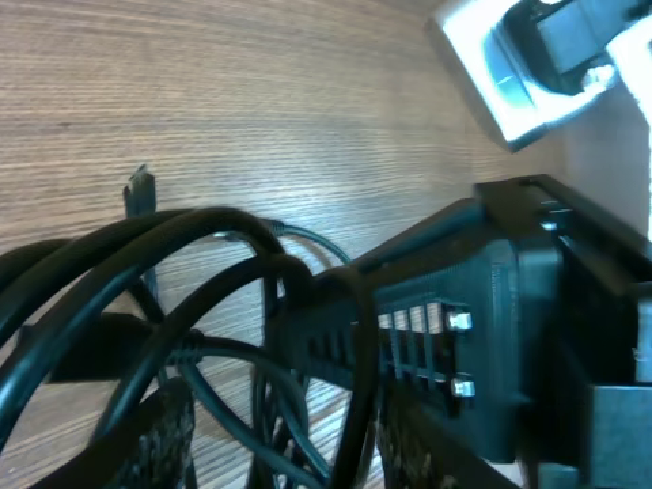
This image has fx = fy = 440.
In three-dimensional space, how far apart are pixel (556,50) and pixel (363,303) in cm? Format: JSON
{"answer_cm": 7.6}
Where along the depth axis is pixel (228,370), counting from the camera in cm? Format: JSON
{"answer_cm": 25.1}
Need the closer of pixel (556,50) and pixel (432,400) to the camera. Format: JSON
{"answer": "pixel (556,50)"}
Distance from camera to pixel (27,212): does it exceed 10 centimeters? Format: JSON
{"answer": true}
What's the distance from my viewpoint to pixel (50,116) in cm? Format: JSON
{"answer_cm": 19.1}
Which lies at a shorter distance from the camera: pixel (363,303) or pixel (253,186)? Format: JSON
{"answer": "pixel (363,303)"}
